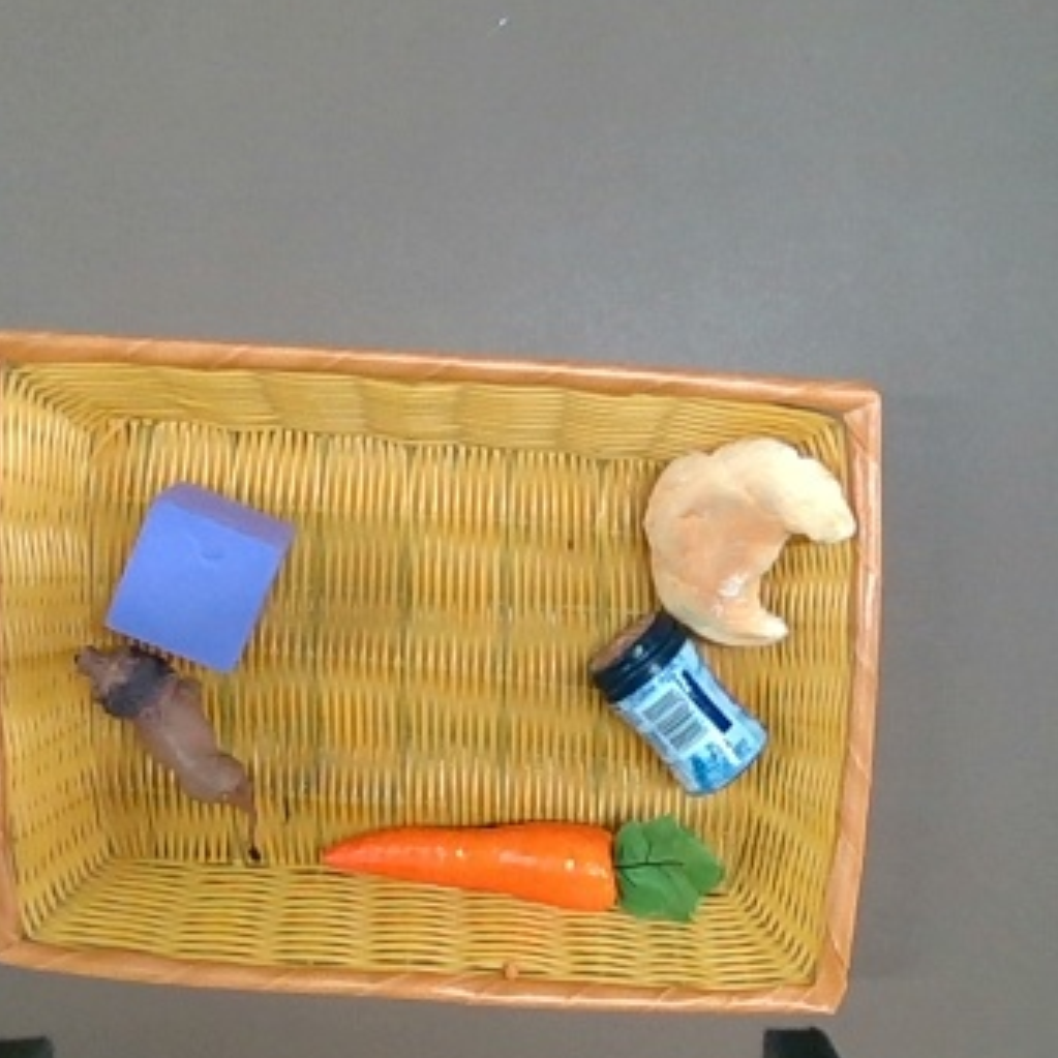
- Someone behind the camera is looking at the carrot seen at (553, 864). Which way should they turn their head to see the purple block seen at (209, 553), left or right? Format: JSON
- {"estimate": "left"}
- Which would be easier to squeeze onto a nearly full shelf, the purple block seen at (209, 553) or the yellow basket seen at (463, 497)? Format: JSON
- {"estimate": "the purple block"}
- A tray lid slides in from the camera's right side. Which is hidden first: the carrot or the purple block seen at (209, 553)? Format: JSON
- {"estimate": "the carrot"}
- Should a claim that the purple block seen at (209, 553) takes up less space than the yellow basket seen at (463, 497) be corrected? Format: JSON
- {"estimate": "no"}
